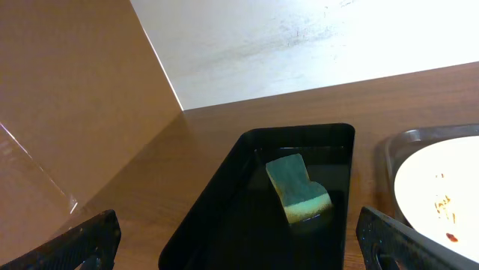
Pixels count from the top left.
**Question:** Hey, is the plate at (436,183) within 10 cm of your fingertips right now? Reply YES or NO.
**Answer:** NO

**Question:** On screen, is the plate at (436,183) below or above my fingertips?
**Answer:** above

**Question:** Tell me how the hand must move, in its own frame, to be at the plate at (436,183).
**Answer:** right by 22.1 cm / down by 9.5 cm / forward by 14.9 cm

